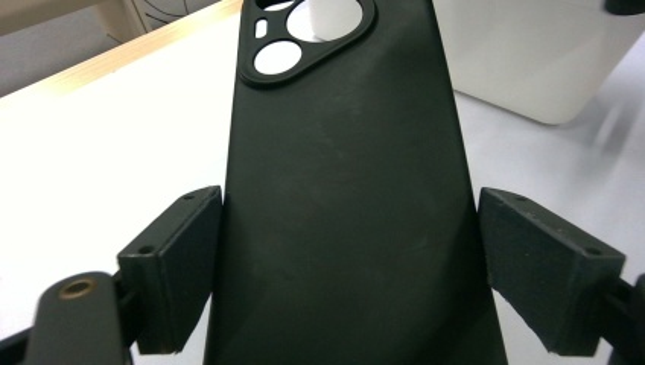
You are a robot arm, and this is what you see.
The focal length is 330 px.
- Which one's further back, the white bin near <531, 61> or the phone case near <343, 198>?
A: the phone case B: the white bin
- B
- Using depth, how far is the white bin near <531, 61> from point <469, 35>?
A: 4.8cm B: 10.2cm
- A
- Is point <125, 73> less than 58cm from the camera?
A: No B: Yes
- B
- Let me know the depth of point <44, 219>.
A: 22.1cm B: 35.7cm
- A
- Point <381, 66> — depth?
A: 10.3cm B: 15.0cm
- A
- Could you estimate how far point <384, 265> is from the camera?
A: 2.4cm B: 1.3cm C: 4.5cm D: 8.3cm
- D
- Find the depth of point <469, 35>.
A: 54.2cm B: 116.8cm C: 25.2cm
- C
